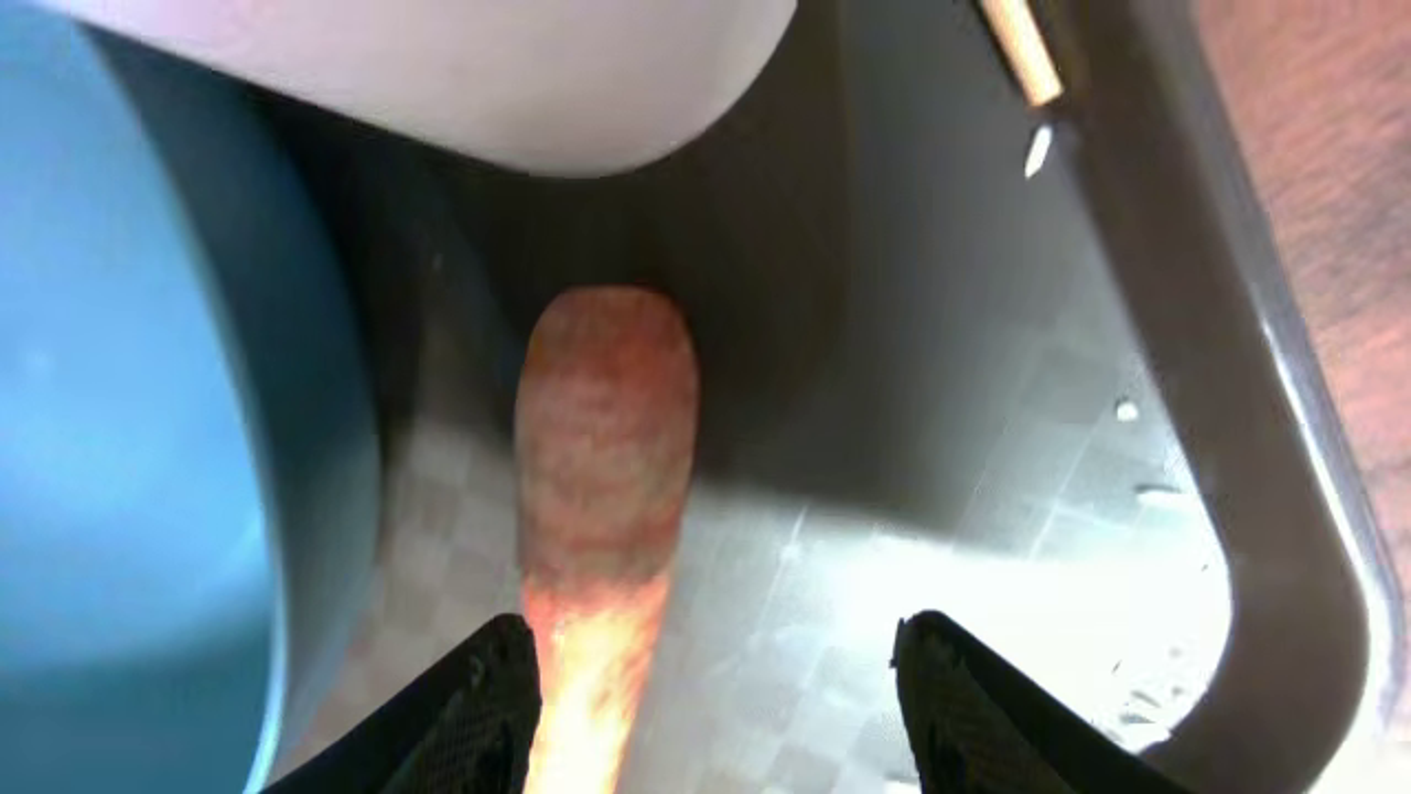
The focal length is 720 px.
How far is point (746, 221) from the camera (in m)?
0.114
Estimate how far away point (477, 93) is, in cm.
7.2
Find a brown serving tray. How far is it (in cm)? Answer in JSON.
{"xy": [949, 530], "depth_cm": 12.0}
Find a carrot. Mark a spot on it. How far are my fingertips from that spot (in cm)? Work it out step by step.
Where the fingertips would meet: pixel (703, 651), depth ≈ 9.5 cm
Carrot: pixel (607, 442), depth ≈ 10.8 cm
Forward = object depth - fingertip depth = 10.8 - 9.5 = 1.3 cm
Right of the fingertips ≈ -1.5 cm
Down from the fingertips ≈ -2.7 cm
Total distance = √(forward² + right² + down²) = √(1.3² + (-1.5)² + (-2.7)²) = 3.4 cm
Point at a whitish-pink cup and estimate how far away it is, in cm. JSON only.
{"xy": [461, 65], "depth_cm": 6.6}
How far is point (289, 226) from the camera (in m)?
0.106
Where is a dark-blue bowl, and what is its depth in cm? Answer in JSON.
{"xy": [133, 398], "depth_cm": 15.0}
